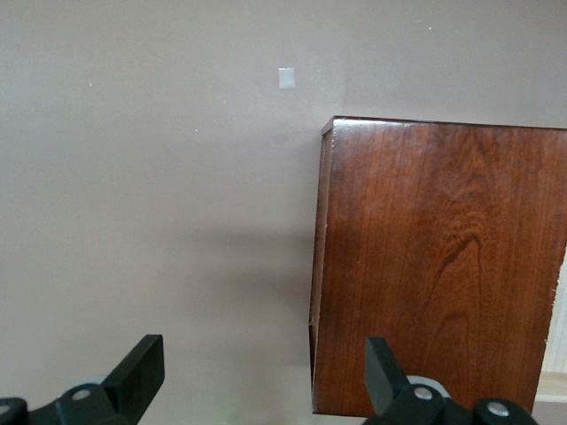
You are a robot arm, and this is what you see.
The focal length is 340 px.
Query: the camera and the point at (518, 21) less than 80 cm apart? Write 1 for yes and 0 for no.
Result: 1
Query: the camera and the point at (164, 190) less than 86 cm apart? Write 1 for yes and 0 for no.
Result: 1
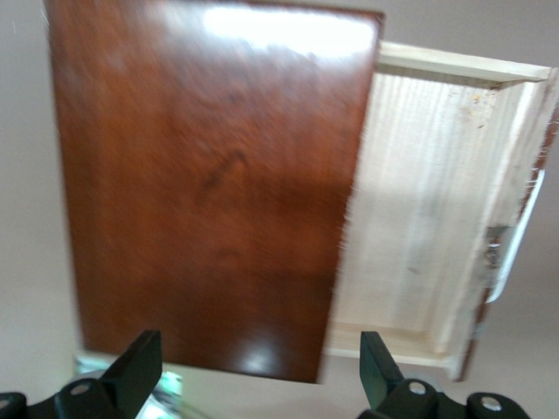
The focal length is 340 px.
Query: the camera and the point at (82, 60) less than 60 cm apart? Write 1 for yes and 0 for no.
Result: 1
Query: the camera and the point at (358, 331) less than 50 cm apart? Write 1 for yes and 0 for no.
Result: 1
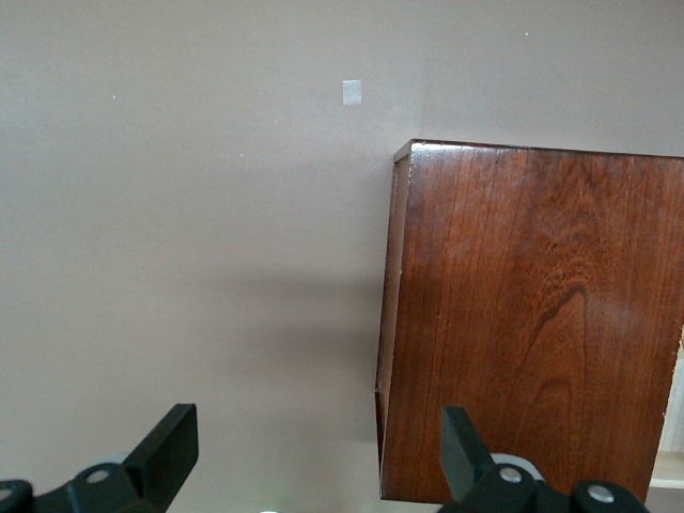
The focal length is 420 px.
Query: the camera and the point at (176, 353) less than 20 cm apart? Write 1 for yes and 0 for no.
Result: 0
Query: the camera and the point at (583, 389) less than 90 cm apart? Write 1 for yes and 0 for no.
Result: 1
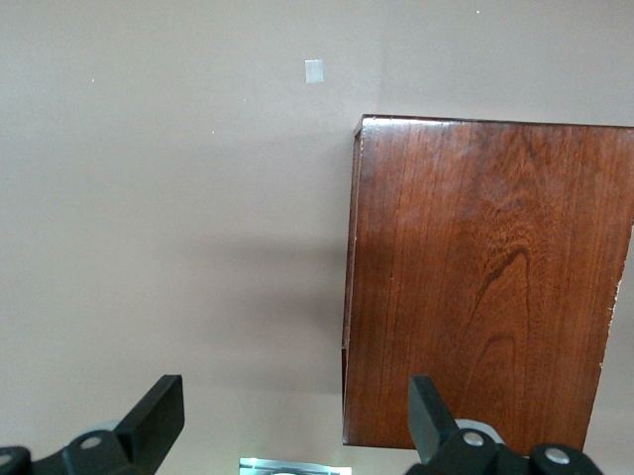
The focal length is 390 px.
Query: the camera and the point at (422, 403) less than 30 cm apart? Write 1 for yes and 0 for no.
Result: 1
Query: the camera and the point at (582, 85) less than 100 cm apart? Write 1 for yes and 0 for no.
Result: 1
